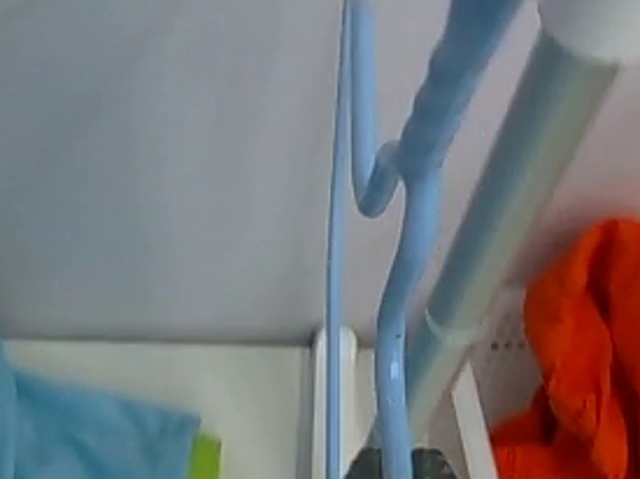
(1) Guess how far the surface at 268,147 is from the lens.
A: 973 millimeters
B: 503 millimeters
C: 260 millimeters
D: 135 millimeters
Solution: B
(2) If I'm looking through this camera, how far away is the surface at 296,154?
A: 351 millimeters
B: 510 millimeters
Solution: B
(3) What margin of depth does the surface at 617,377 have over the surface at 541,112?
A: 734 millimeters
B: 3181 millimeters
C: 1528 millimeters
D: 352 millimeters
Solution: D
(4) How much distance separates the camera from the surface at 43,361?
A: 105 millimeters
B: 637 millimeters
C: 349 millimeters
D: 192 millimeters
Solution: B
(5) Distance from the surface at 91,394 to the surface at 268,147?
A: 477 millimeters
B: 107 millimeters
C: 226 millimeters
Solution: C
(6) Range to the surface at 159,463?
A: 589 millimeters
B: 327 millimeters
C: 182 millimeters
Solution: A
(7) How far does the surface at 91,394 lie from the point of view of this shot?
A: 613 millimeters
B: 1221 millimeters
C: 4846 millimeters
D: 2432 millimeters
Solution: A
